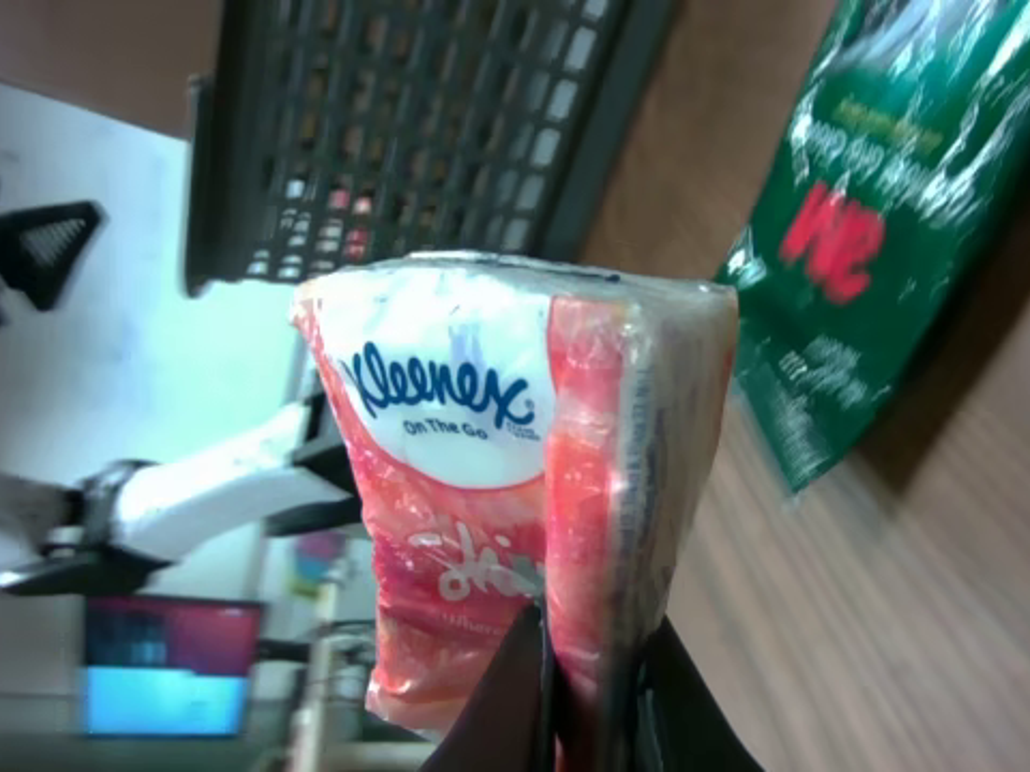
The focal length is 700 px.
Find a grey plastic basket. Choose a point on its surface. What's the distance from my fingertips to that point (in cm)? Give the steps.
Where the fingertips would meet: at (595, 639), depth ~ 9.5 cm
Grey plastic basket: at (410, 129), depth ~ 48.8 cm
Forward = object depth - fingertip depth = 48.8 - 9.5 = 39.3 cm
Right of the fingertips ~ -13.0 cm
Down from the fingertips ~ -21.3 cm
Total distance = sqrt(forward**2 + right**2 + down**2) = sqrt(39.3**2 + (-13.0)**2 + (-21.3)**2) = 46.6 cm
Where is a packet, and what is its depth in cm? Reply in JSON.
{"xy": [943, 76], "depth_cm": 21.5}
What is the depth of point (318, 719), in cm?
152.6
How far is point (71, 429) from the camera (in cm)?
286.1
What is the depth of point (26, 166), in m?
2.413
